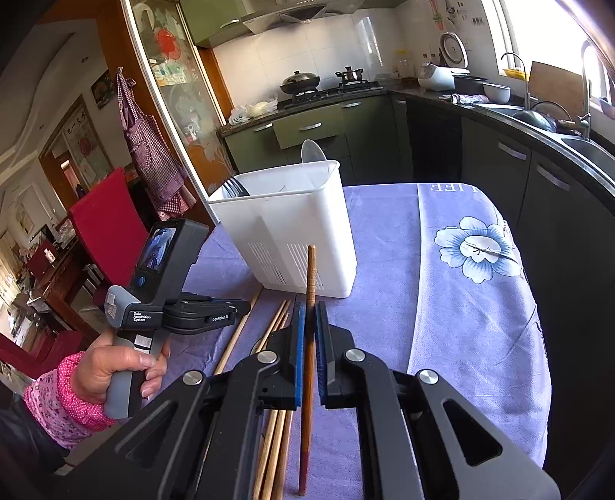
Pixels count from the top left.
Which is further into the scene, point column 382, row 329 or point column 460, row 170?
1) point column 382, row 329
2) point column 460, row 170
2)
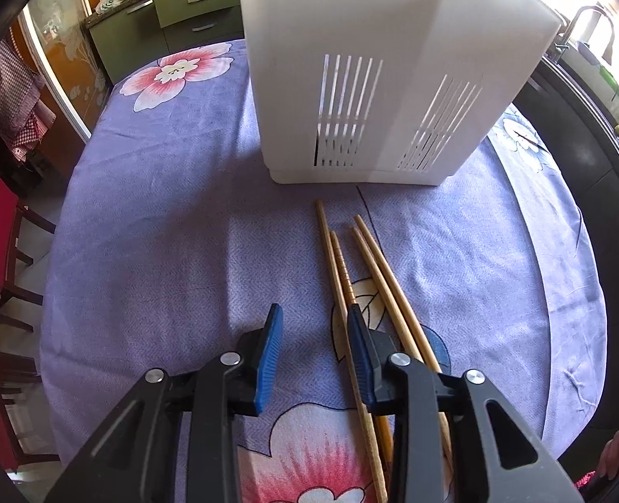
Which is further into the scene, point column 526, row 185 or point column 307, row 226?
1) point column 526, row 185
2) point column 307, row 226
1)
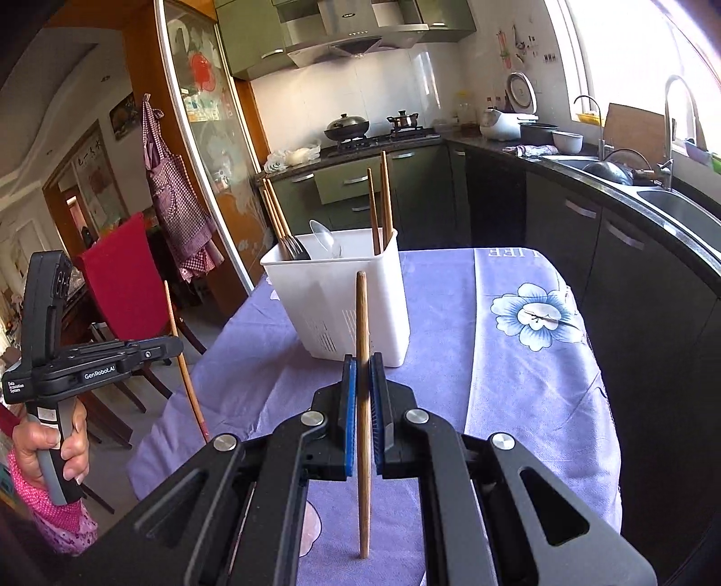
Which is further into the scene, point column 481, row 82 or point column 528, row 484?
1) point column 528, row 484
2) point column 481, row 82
2)
